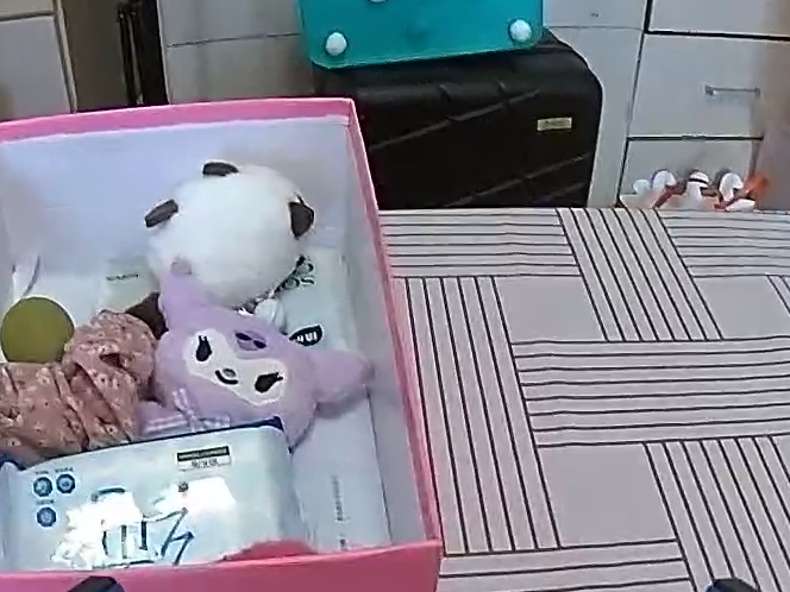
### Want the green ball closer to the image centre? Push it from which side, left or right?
left

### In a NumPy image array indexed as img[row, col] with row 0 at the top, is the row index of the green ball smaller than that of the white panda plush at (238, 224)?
no

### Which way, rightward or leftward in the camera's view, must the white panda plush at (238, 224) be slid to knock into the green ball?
leftward

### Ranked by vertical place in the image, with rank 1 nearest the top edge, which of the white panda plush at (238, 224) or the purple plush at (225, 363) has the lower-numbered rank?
the white panda plush

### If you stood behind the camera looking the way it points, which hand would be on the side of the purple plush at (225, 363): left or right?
left

